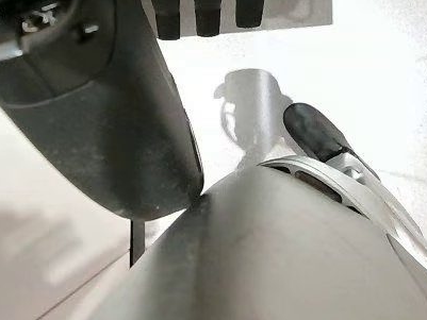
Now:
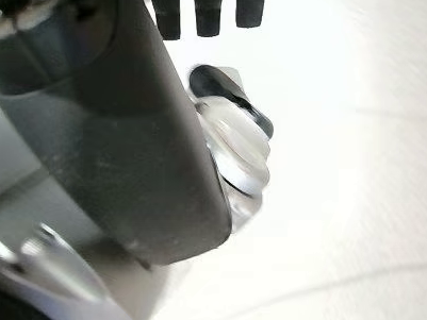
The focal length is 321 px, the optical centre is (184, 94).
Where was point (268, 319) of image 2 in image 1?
out of view
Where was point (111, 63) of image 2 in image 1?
on the gripper
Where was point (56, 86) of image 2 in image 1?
on the gripper
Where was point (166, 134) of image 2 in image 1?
on the gripper
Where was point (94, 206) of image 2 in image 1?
on the gripper
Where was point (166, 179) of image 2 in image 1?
on the gripper
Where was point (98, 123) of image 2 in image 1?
on the gripper
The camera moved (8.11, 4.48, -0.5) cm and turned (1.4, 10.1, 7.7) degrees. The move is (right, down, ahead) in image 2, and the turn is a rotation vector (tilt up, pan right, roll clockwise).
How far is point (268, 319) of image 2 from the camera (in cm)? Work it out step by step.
Same point in image 1: out of view, so can't triangulate
Depth by eye ≈ 56.3 cm
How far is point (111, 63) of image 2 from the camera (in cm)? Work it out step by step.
Same point in image 1: it moves with the camera, so can't triangulate
Depth by eye ≈ 5.5 cm
